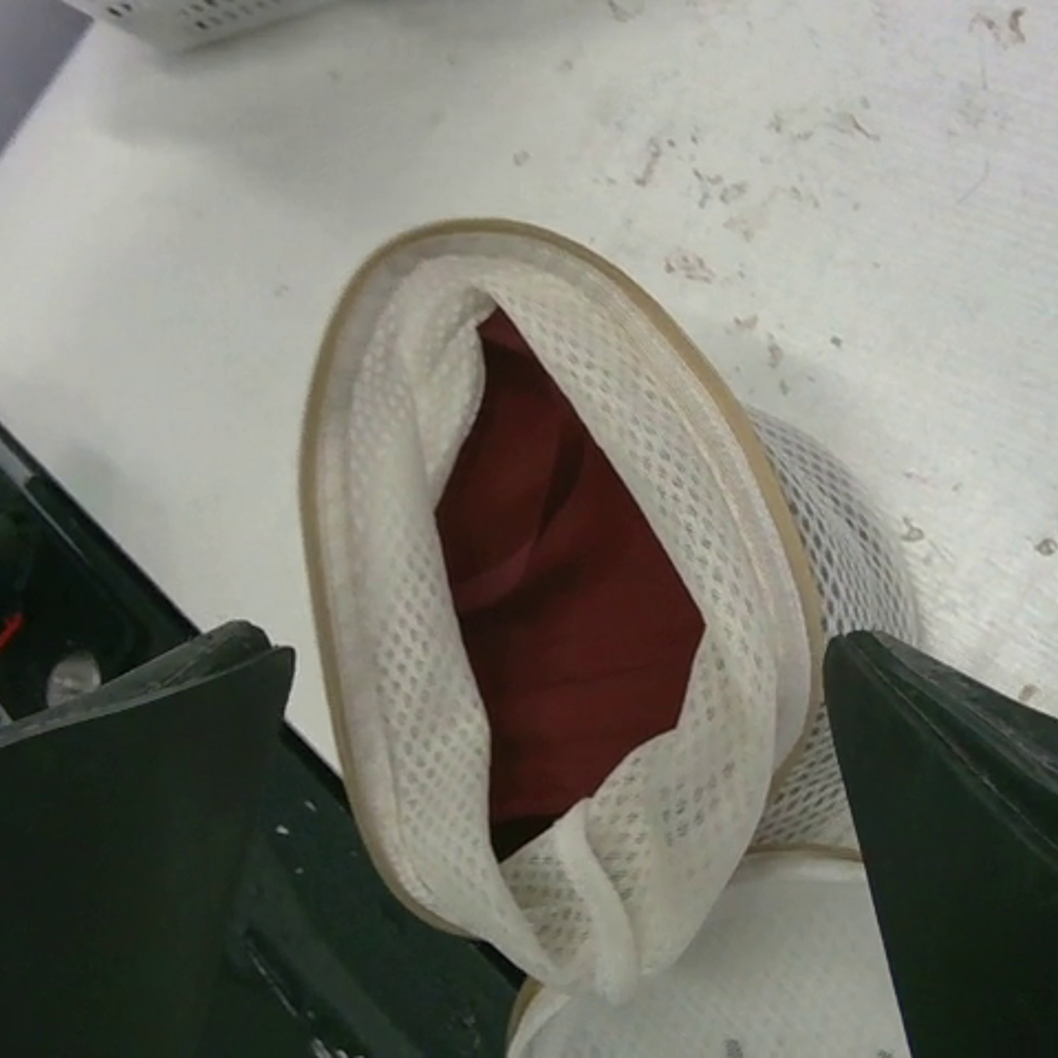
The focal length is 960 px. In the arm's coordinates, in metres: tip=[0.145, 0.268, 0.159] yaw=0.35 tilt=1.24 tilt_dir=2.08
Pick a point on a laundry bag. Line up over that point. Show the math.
Laundry bag: at (594, 545)
Going straight down, the gripper lands at: (700, 709)
Error right in the image ≈ -0.045 m
Error up in the image ≈ 0.059 m
Image right, in the arm's axes = (cos(yaw), sin(yaw)) = (cos(0.35), sin(0.35)) = (0.939, 0.343)
Image up, in the arm's axes = (-sin(yaw), cos(yaw)) = (-0.343, 0.939)
Move = error right × image right + error up × image up = -0.045 × (0.939, 0.343) + 0.059 × (-0.343, 0.939) = (-0.062, 0.040) m
Goal = tip + move = (0.145, 0.268) + (-0.062, 0.040) = (0.083, 0.308) m
Length of the move = √((-0.062)² + 0.040²) = 0.074 m
Already lined up (within 0.02 m)? 0.074 ≥ 0.02, so no
